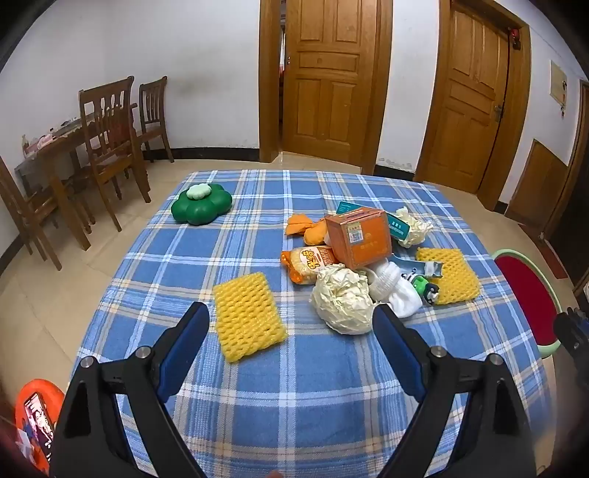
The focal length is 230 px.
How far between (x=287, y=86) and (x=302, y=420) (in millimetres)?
2222

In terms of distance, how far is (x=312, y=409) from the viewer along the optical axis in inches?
5.51

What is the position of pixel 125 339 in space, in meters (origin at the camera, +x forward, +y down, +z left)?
(0.170, 0.098, 0.169)

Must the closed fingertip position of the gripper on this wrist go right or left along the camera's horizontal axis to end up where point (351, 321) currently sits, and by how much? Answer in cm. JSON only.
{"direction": "right", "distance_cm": 4.9}

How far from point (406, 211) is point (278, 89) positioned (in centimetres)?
190.5

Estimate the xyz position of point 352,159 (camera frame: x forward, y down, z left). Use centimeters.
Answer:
(191.0, -76.4, -55.2)

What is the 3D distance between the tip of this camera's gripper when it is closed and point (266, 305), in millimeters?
77

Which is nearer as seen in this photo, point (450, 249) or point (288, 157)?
point (450, 249)

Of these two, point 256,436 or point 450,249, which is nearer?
point 256,436

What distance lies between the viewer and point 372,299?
20.1 cm

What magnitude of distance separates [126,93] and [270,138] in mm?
1267

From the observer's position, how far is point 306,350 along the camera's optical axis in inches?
7.13

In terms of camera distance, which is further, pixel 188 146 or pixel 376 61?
pixel 188 146

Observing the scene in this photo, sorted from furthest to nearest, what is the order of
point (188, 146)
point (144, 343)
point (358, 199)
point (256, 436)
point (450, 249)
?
point (188, 146), point (358, 199), point (450, 249), point (144, 343), point (256, 436)

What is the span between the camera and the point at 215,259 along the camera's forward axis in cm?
26.1

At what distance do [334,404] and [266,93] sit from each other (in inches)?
75.53

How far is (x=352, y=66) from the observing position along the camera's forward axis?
1.387 m

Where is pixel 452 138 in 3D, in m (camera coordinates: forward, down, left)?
(1.505, -0.947, -1.452)

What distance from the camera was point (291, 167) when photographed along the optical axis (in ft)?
6.086

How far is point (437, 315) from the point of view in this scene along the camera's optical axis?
202mm

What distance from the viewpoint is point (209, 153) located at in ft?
6.482

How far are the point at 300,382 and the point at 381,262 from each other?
131 millimetres

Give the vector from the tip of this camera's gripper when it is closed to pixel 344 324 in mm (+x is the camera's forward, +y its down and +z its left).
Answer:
(47, 33, -44)

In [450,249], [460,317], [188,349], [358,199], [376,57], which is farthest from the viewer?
[376,57]

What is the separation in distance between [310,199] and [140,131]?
8.103ft

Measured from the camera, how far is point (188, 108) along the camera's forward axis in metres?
1.684

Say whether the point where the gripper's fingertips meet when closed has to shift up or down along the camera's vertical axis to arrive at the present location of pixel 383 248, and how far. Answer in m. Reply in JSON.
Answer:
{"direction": "up", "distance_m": 0.030}
